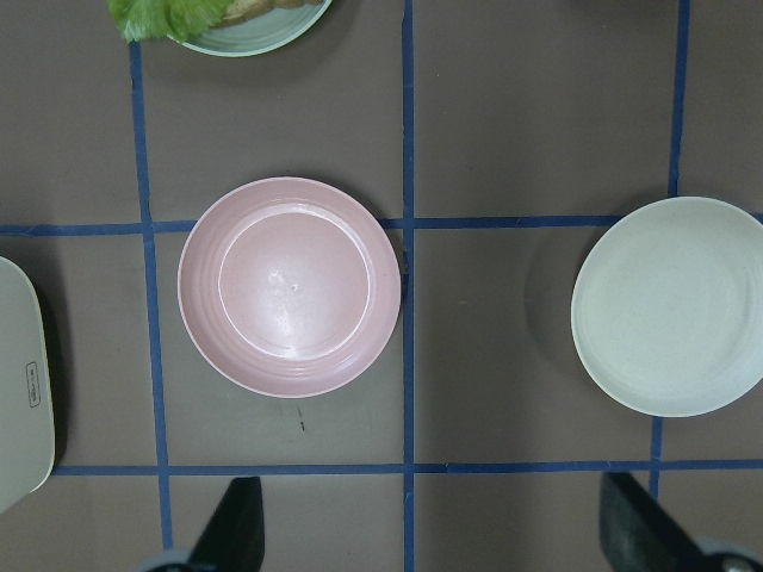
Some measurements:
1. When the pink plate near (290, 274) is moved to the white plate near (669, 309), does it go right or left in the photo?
right
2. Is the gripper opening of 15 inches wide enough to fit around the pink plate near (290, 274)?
Yes
